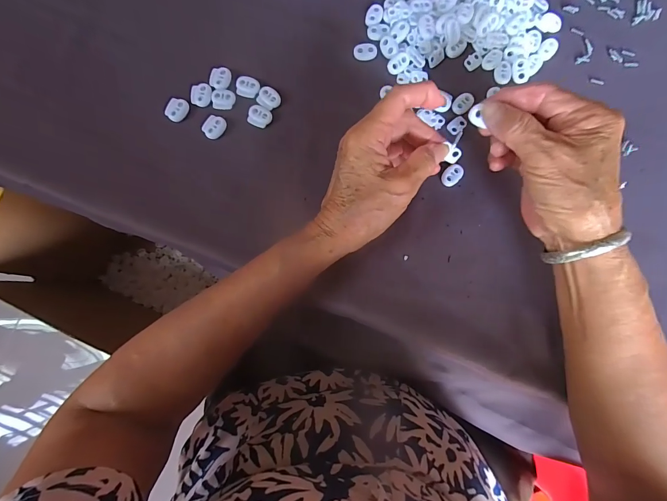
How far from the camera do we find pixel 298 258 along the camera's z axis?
0.246 meters

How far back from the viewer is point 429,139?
26.3 centimetres

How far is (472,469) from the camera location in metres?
0.290

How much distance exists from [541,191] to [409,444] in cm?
22.1

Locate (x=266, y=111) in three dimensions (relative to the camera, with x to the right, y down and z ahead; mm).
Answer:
(-63, -131, 313)

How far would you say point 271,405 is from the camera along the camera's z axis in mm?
325

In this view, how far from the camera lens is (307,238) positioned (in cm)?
24.6

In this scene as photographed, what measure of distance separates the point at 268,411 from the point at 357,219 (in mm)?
210

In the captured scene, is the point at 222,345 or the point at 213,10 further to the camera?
the point at 213,10

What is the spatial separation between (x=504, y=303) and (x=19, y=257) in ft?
2.641

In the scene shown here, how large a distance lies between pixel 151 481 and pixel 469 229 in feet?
1.089

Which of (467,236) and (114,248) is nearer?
(467,236)

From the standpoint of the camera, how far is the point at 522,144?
22.7cm

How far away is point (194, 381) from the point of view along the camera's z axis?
25.7 cm

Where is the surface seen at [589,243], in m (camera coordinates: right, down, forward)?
(0.171, -0.004, 0.221)

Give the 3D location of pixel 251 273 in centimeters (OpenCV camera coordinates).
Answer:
(-6.3, 1.8, 25.4)

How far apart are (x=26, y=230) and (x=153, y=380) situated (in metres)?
0.584

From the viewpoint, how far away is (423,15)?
1.040ft

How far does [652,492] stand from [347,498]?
217 mm

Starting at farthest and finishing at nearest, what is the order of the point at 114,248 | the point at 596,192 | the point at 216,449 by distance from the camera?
the point at 114,248
the point at 216,449
the point at 596,192

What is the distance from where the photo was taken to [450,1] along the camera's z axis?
1.051ft

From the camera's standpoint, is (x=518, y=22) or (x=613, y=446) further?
(x=518, y=22)

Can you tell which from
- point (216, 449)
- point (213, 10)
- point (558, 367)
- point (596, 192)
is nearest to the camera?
point (596, 192)
